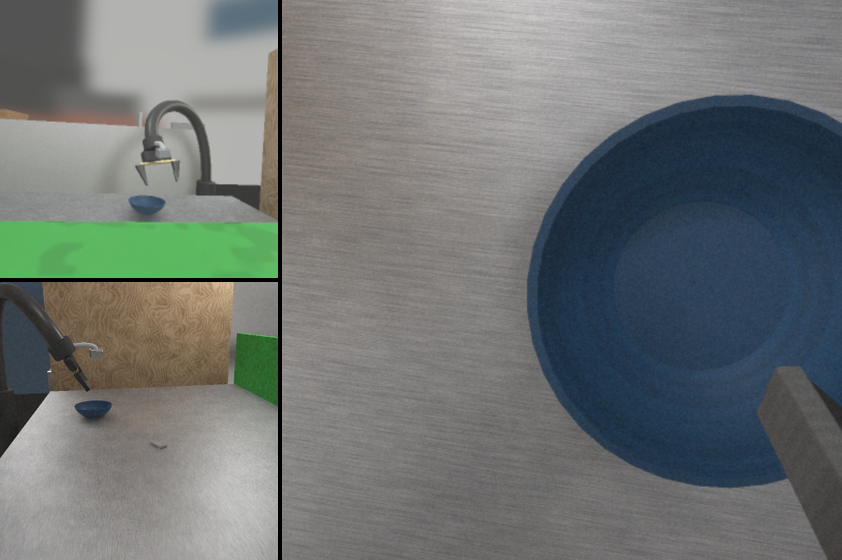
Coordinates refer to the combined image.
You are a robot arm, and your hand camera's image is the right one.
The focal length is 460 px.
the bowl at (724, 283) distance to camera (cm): 16
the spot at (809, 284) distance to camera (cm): 15
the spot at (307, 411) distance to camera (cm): 18
